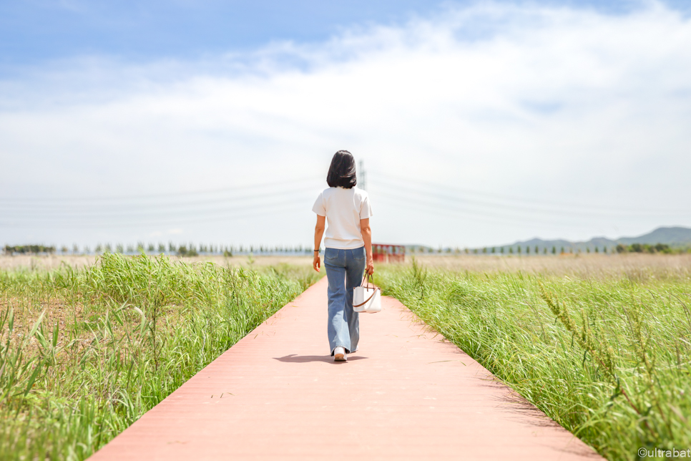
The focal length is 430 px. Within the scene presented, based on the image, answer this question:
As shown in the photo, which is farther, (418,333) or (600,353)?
(418,333)

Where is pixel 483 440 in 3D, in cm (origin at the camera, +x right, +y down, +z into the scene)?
(85, 130, 262)

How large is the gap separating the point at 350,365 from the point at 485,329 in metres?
1.80

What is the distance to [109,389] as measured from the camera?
333cm

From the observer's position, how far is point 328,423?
2.88 metres

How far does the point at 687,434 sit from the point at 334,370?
9.25 feet

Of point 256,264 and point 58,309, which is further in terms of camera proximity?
point 256,264

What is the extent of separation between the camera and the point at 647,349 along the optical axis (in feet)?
11.3

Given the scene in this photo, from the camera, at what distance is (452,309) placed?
6344mm

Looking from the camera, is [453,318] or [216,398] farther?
[453,318]

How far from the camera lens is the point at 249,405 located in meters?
3.22

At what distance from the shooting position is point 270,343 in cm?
540

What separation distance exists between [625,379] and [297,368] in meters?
2.79

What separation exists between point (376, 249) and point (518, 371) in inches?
1134

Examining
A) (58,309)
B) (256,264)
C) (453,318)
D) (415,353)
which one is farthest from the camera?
(256,264)

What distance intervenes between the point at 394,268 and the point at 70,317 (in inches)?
500

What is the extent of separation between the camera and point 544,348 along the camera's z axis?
12.9 ft

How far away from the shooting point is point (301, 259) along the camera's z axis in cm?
5325

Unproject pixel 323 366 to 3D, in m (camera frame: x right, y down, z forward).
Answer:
(-0.22, 1.39, 4.35)

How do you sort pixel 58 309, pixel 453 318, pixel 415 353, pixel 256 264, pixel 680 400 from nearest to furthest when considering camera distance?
pixel 680 400, pixel 415 353, pixel 453 318, pixel 58 309, pixel 256 264

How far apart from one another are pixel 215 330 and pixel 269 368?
1.48 meters

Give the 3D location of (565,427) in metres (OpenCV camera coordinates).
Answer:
(1.48, 1.33, 2.87)

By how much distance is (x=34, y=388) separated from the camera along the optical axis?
3.70 m
